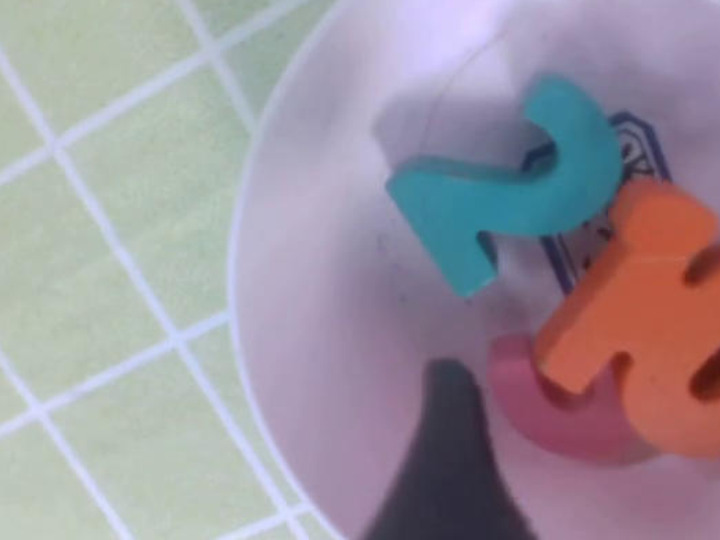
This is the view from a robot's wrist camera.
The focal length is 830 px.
* **3D dist the surface at <56, 395> to the pale pink bowl near <313, 321>:** 79mm
* **the surface at <72, 234>–the surface at <13, 507> distance:** 77mm
* **depth at the surface at <56, 395>:** 205mm
* **estimated depth of the pale pink bowl near <313, 321>:** 164mm
